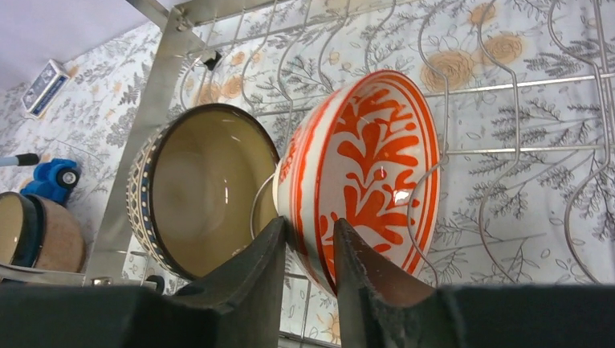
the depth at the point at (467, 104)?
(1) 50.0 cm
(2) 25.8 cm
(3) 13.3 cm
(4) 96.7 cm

(2) 25.8 cm

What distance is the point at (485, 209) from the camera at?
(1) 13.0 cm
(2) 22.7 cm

(2) 22.7 cm

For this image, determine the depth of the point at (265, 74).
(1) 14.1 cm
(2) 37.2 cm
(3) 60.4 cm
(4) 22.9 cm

(2) 37.2 cm

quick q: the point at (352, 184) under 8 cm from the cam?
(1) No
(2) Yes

(1) No

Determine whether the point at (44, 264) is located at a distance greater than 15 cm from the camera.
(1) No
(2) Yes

(2) Yes

